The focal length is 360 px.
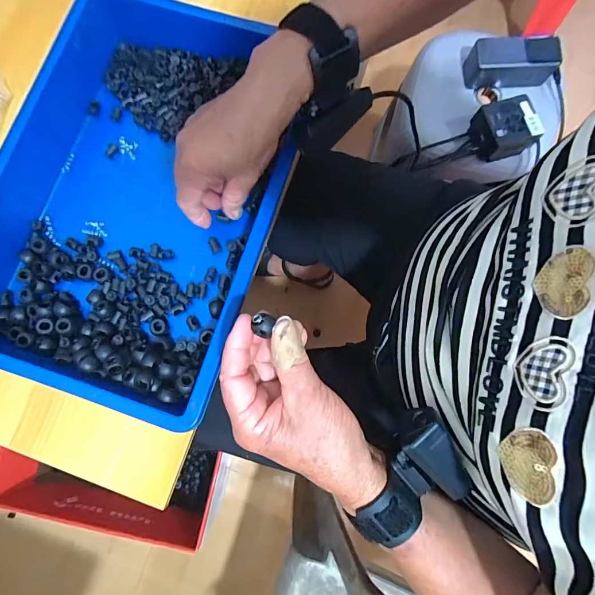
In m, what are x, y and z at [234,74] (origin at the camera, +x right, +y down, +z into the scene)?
(-0.064, -0.222, 0.359)

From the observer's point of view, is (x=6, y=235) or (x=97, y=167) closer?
(x=6, y=235)

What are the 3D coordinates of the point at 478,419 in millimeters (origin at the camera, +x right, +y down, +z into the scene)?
(106, 72, 215)

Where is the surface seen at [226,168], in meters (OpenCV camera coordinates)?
(-0.056, -0.100, 0.278)

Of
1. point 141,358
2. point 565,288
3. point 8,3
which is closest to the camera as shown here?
point 565,288

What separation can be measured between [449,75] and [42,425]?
0.786m

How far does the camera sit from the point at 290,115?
0.268m

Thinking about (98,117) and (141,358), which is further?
(98,117)

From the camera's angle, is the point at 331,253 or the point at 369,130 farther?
the point at 369,130

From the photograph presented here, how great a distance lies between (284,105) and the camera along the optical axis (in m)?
0.258

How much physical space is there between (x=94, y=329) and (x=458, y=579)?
0.345 m

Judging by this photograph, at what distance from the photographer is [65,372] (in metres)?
0.283

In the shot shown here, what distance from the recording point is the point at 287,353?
0.757 feet

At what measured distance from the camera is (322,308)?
852mm

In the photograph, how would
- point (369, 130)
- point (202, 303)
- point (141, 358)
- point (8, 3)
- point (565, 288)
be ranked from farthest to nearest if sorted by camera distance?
point (369, 130), point (8, 3), point (202, 303), point (141, 358), point (565, 288)

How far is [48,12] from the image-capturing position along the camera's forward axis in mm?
419

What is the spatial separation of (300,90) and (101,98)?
256 mm

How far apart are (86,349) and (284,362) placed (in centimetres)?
19.3

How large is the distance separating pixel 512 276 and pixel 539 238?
2.5 centimetres

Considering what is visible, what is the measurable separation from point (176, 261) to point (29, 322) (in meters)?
0.146

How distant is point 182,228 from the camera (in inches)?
14.43

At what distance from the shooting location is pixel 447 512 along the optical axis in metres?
0.265

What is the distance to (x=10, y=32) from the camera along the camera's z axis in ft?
1.288
